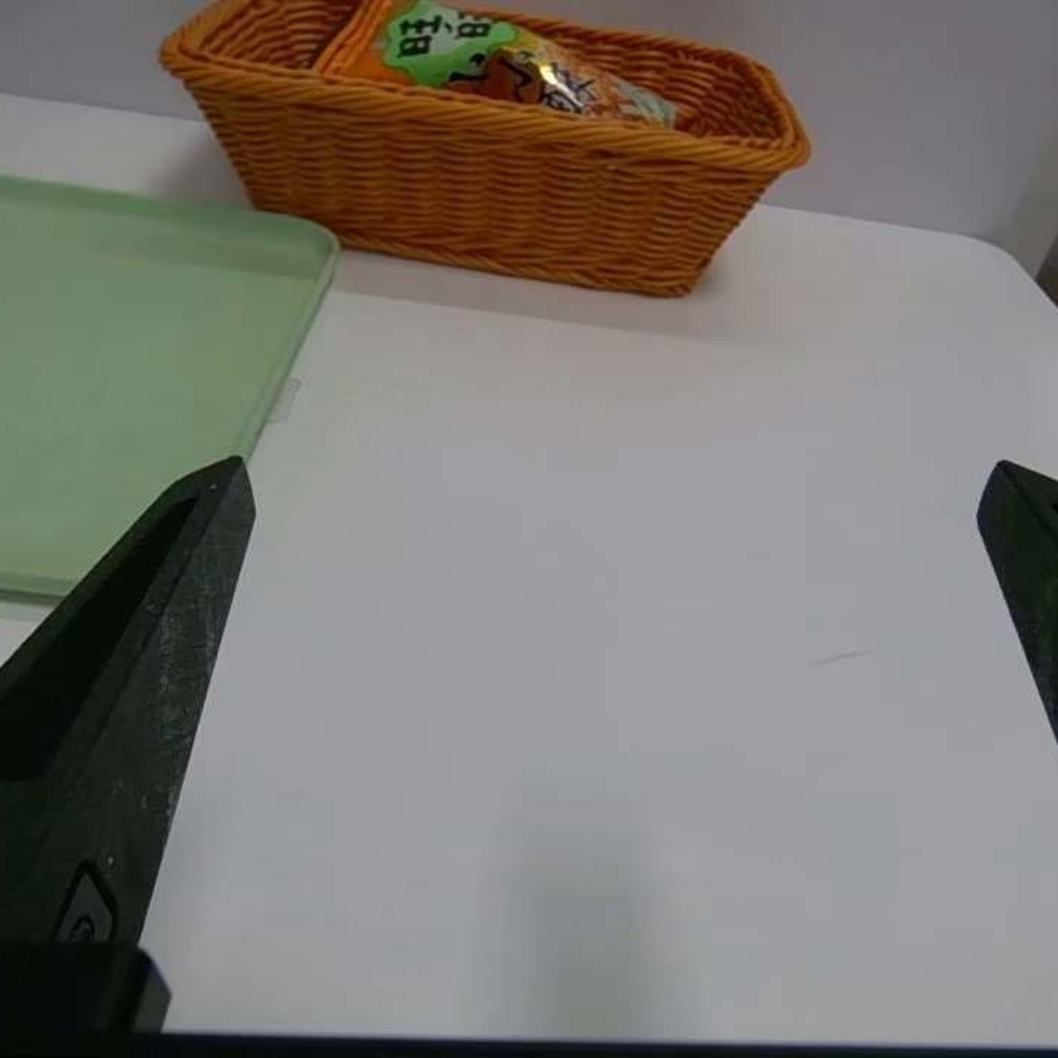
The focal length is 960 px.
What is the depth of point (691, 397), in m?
0.406
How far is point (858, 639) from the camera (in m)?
0.303
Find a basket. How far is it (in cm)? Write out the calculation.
Location: (447, 178)
Edges: (194, 97), (770, 183)
Size in the image = √((770 − 194)² + (183 − 97)²) = 582 px
Actual size ≈ 25.2 cm
Depth = focal length × actual size / size in the image = 960 × 25.2 / 582 = 41.6 cm
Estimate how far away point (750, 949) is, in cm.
21.8
